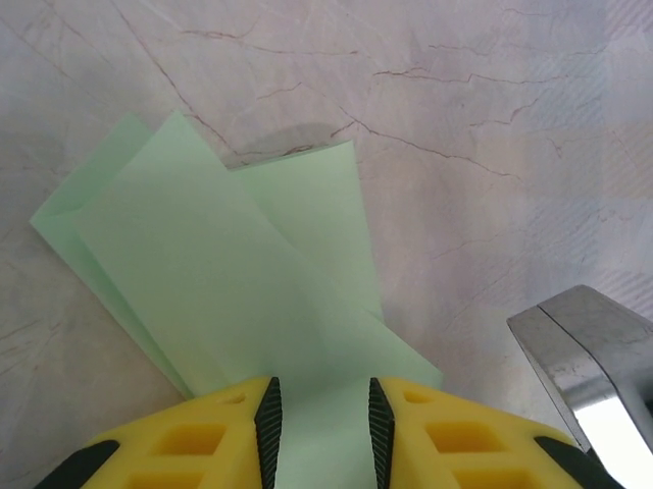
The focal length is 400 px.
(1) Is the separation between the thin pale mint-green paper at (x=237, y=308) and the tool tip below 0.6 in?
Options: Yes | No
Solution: No
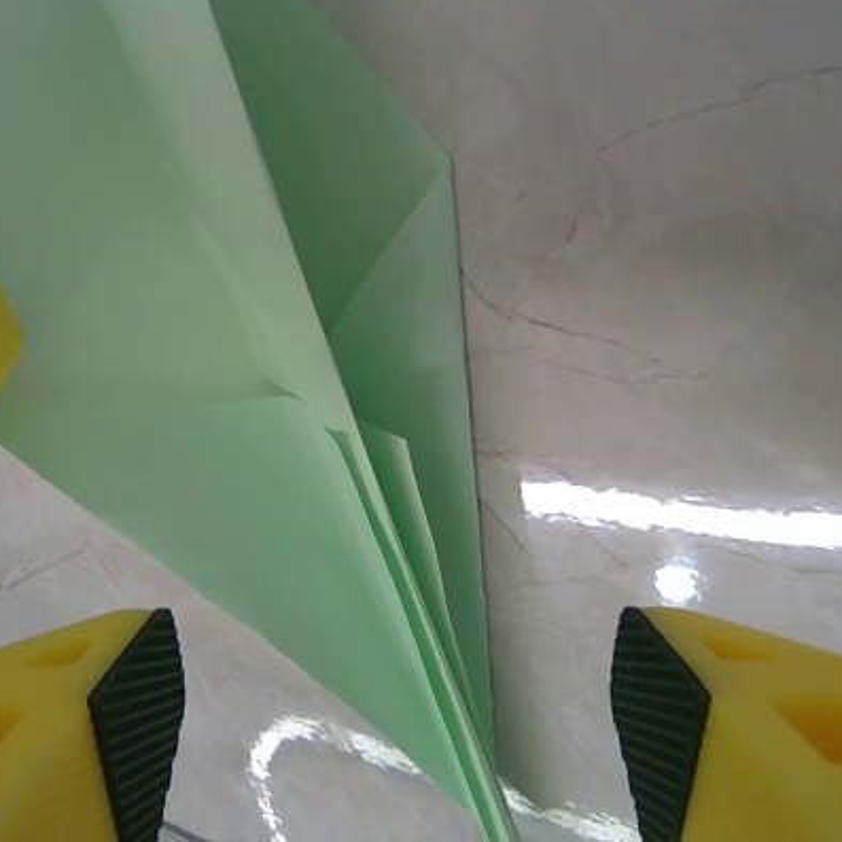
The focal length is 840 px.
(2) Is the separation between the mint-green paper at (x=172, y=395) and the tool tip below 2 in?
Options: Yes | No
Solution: No
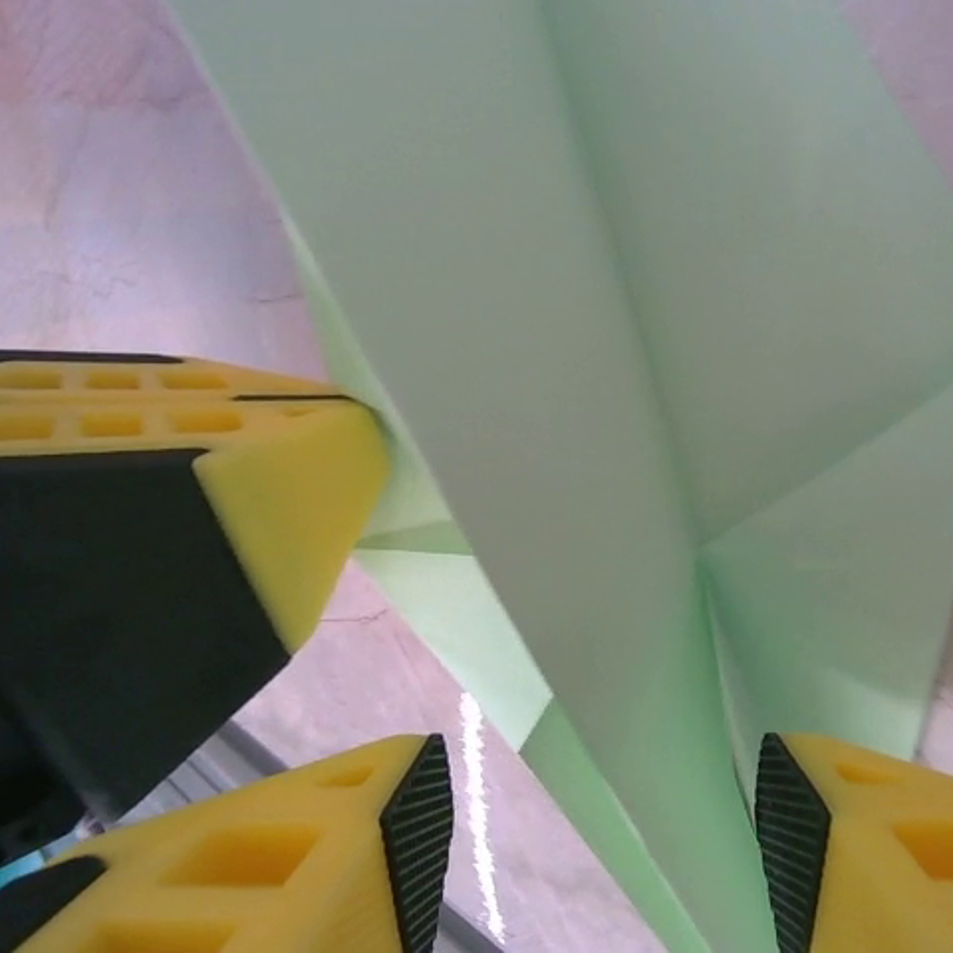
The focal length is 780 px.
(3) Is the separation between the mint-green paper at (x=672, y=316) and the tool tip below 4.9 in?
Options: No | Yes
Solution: Yes
